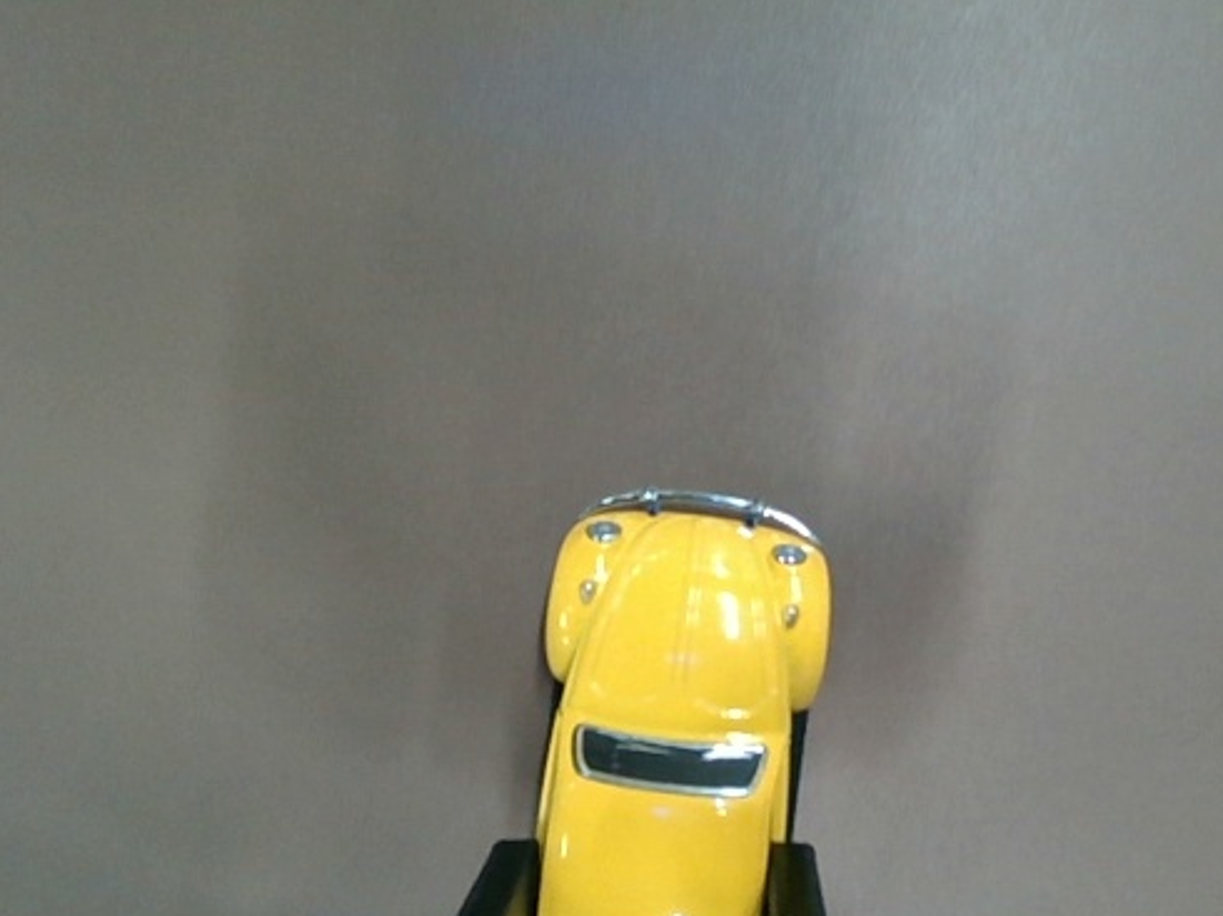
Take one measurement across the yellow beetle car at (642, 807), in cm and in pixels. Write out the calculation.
Actual size ≈ 3.8 cm
Edges: (542, 793), (789, 828)
Size in the image = √((789 − 542)² + (828 − 793)²) = 249 px
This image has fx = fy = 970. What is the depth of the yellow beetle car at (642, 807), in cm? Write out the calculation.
Depth = focal length × actual size / size in the image = 970 × 3.8 / 249 = 14.8 cm
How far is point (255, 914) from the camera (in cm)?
17.0
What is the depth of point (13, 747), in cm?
16.7
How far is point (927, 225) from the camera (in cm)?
16.7
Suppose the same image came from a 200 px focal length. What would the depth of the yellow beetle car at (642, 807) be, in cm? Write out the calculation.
Depth = focal length × actual size / size in the image = 200 × 3.8 / 249 = 3.1 cm
